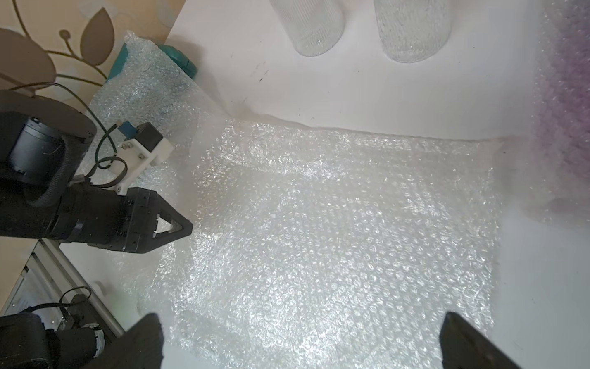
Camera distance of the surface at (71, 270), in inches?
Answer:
It's about 21.4 inches away.
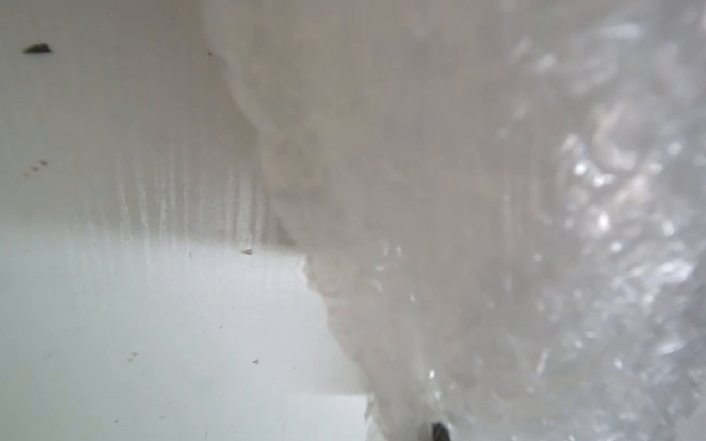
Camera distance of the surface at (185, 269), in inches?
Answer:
It's about 5.1 inches away.
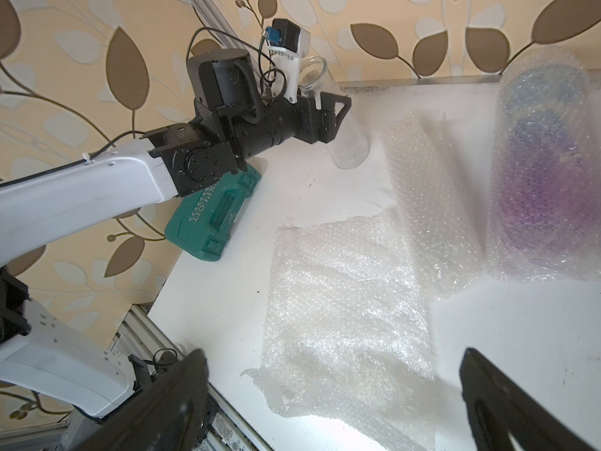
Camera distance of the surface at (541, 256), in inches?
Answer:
It's about 9.4 inches away.
